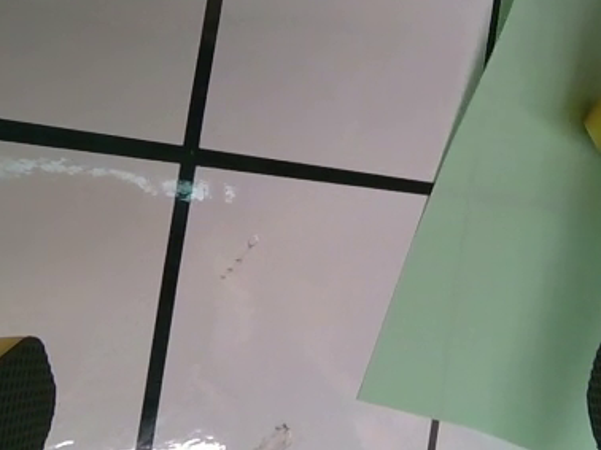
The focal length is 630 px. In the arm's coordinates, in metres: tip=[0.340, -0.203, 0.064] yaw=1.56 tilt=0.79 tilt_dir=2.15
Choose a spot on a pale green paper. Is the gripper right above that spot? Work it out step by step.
Pale green paper: pixel (539, 258)
Where the gripper would land: (155, 285)
Offset right in the picture ≈ 0.148 m
Offset up in the picture ≈ -0.016 m, ignoring height (the point only appears above the landing spot because of the viewpoint)
Picture right, in the arm's axes = (cos(yaw), sin(yaw)) = (cos(1.56), sin(1.56)) = (0.011, 1.000)
Picture up, in the arm's axes = (-sin(yaw), cos(yaw)) = (-1.000, 0.011)
Move = offset right * picture right + offset up * picture up = 0.148 * (0.011, 1.000) + (-0.016) * (-1.000, 0.011) = (0.018, 0.148) m
Goal = tip + move = (0.340, -0.203) + (0.018, 0.148) = (0.358, -0.055) m
Length of the move = sqrt(0.018^2 + 0.148^2) = 0.149 m
Lined up (within 0.02 m)? 0.149 >= 0.02, so no
